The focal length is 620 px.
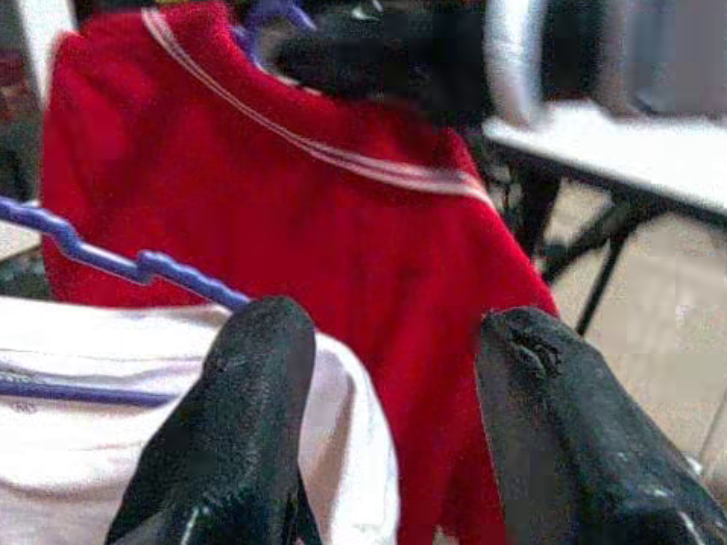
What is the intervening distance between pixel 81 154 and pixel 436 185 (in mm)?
193

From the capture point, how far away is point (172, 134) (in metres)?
0.298

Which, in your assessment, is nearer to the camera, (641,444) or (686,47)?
(641,444)

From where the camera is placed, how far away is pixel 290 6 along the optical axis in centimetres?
26.3

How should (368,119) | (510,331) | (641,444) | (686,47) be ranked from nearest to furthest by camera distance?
(641,444), (510,331), (686,47), (368,119)

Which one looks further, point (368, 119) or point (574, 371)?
point (368, 119)

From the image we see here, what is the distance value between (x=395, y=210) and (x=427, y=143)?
3.2 centimetres

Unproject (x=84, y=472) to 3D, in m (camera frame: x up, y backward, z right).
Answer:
(-0.065, -0.196, -0.091)

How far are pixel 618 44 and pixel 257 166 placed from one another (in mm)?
158

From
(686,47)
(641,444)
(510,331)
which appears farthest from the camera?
(686,47)

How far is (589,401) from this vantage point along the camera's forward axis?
0.069 metres

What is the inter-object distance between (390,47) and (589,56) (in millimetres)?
70

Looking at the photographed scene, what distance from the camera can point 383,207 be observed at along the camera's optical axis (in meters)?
0.266

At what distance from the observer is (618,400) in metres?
0.070

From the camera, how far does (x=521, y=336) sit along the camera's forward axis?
85 millimetres

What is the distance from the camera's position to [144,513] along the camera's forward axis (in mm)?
62

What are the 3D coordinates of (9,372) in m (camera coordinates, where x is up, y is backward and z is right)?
(-0.033, -0.195, -0.115)

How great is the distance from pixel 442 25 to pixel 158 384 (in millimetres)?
159

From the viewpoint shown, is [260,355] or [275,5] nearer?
[260,355]

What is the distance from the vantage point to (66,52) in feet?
1.012

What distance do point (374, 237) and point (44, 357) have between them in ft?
0.457

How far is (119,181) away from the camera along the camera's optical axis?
0.318 m

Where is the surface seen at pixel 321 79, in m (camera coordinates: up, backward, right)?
(0.078, -0.250, -0.017)
